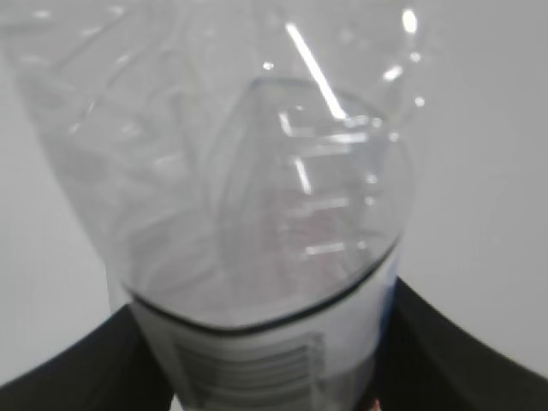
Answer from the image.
Estimate the camera's range to point (8, 85). (in cm)
around 33.2 cm

Could you work out the distance between point (535, 132) and point (29, 224)? (in cm)
around 39.5 cm

Looking at this photo, what's the depth of point (48, 338)? (in cm)
around 34.4 cm

